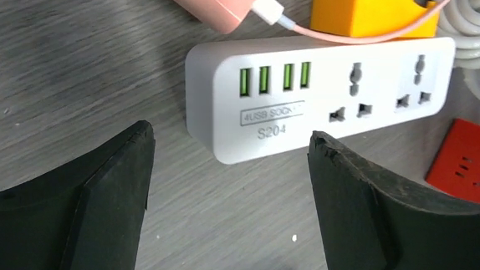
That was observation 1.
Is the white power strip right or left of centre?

Right

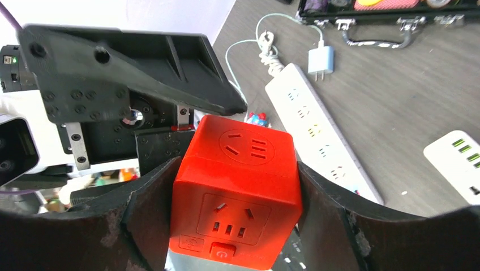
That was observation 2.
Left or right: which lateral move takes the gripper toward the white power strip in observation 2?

Right

